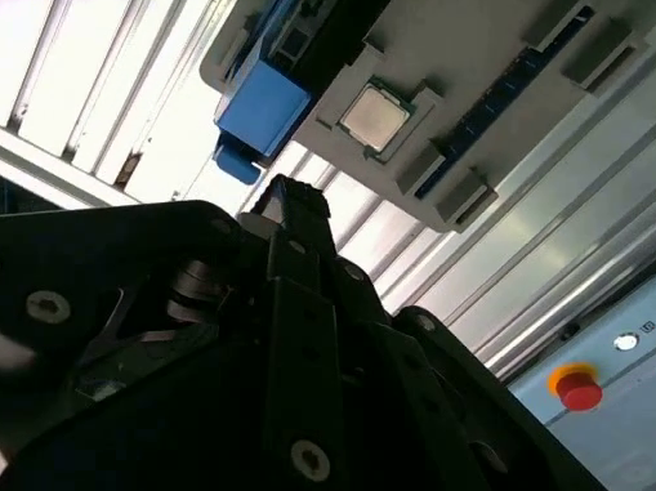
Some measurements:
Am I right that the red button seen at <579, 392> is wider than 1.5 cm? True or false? true
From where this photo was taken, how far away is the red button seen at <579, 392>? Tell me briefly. The z-distance from the camera to the red button seen at <579, 392> is 38.4 cm.
